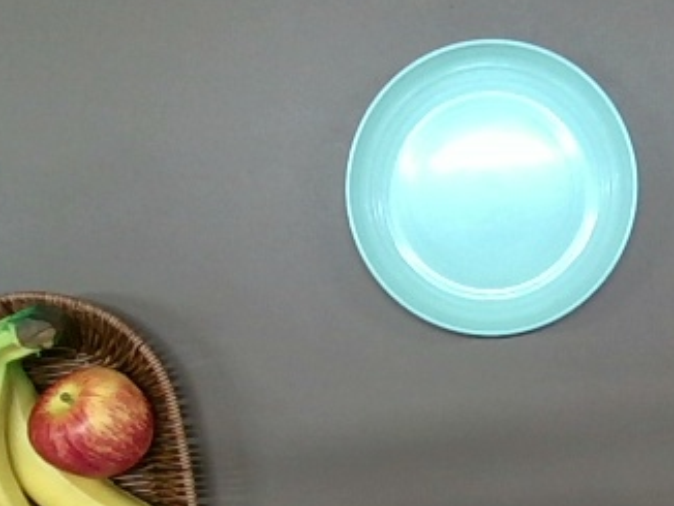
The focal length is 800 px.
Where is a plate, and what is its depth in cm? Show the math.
Position in the image: (495, 172)
Edges: (491, 40), (491, 335)
Size in the image = 335 - 40 = 295 px
True size ~ 20.0 cm
Depth = focal length * true size / size in the image = 800 * 20.0 / 295 = 54.2 cm
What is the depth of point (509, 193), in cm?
56.1
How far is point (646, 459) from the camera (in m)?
0.582
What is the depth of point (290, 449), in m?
0.591
